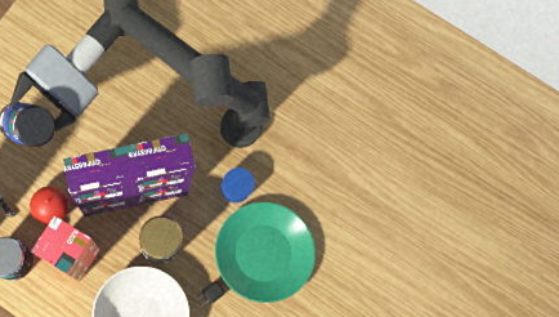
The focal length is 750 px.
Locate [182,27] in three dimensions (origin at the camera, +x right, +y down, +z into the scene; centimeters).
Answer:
(-19.0, -25.5, 145.0)

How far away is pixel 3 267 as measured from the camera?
3.947 ft

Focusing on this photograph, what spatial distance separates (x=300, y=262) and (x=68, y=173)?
1.581 ft

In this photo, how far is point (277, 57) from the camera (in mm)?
1469

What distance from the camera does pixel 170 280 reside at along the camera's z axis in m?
1.295

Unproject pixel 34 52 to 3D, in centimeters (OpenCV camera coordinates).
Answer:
(-47.0, -20.5, 139.0)

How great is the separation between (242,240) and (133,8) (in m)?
0.463

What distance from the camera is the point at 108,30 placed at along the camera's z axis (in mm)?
1215

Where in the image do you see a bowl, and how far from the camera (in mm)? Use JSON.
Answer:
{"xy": [141, 316], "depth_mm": 1314}

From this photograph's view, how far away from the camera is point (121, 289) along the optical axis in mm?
1308

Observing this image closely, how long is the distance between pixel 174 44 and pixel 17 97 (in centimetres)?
27.0

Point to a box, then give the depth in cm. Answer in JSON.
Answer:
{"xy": [130, 174], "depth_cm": 111.3}

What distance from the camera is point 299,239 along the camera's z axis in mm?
1385

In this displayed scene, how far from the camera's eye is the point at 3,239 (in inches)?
47.75

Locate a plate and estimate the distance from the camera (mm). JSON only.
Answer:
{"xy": [264, 253], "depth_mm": 1377}

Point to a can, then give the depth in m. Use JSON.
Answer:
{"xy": [160, 239], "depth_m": 1.245}

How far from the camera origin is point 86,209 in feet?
4.143
